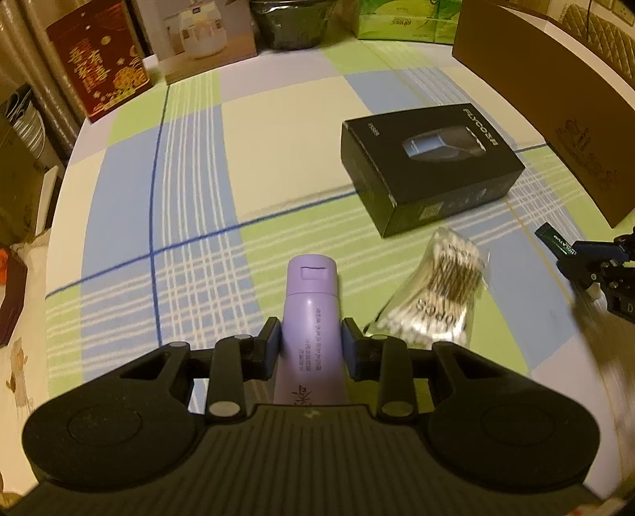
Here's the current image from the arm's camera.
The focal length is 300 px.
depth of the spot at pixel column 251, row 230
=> Maybe 209 mm.
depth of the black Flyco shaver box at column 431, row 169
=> Maybe 176 mm.
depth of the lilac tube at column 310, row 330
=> Maybe 137 mm.
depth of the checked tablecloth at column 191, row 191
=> Maybe 230 mm.
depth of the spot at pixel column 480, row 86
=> Maybe 304 mm.
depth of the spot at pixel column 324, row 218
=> Maybe 212 mm.
